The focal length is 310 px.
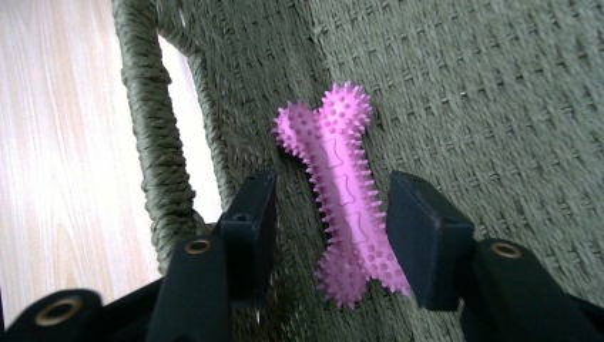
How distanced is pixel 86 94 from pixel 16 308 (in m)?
0.180

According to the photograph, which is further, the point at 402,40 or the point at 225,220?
the point at 402,40

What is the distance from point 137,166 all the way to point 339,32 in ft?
0.579

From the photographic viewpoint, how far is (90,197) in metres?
0.242

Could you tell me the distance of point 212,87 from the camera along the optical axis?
0.493 ft

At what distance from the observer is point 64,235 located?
0.799ft

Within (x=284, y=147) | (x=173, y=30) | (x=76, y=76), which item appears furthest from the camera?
(x=76, y=76)

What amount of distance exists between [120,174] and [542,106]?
284mm

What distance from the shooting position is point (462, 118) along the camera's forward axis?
0.181 m

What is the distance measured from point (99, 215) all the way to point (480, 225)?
0.870ft

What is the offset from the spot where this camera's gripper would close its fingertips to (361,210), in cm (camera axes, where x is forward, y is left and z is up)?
(4.8, -2.2, -1.4)

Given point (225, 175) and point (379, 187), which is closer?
point (225, 175)

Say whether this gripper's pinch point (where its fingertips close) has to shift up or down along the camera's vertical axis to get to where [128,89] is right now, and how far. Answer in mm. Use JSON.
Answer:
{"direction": "up", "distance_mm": 32}

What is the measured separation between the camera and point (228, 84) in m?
0.181

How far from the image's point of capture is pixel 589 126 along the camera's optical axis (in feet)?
0.544

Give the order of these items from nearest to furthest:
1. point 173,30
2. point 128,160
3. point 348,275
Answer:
point 173,30
point 348,275
point 128,160

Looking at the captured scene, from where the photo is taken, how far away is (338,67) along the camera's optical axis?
0.661 ft

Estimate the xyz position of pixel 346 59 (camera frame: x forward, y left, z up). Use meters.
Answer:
(0.201, -0.029, 0.073)

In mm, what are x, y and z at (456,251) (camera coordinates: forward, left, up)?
(70, -35, -18)

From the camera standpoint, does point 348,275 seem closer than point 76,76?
Yes

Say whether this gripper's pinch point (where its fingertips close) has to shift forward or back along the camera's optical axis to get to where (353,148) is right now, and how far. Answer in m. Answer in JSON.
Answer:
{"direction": "forward", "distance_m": 0.055}

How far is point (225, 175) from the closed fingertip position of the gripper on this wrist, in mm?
43

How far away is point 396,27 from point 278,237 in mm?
152

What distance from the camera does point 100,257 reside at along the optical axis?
23.3 cm

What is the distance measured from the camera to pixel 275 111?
20.6cm

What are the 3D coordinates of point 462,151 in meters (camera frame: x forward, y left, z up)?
(0.179, -0.093, 0.011)

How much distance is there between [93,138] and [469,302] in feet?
0.911
